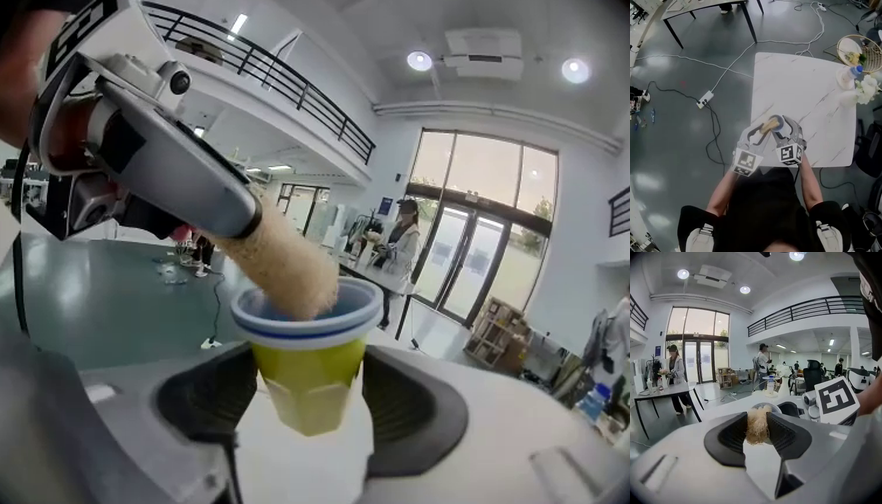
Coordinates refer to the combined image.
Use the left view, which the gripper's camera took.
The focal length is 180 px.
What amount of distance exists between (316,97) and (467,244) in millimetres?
4477

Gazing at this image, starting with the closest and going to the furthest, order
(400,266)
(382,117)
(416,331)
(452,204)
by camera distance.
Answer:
(400,266)
(416,331)
(452,204)
(382,117)

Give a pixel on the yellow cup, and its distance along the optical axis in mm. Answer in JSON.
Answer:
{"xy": [309, 364], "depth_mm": 65}

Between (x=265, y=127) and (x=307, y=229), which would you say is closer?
(x=265, y=127)

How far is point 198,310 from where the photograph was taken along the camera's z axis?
134.7cm

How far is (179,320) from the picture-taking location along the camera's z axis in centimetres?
113.2

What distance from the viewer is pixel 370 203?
4663 mm

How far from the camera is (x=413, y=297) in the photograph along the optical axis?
3.889 meters

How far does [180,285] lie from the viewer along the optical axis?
1582 millimetres

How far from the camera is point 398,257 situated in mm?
1750

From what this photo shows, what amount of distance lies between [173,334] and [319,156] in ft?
13.013

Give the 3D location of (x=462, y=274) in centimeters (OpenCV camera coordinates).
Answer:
(318.1, 45.4, 317.1)

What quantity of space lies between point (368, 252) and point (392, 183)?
3.457 metres

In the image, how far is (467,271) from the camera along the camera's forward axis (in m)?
3.089

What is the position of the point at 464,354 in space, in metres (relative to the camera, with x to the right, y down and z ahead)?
(2.142, 1.440, 1.847)

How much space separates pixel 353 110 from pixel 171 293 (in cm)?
525.7

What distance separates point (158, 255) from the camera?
194.1 cm
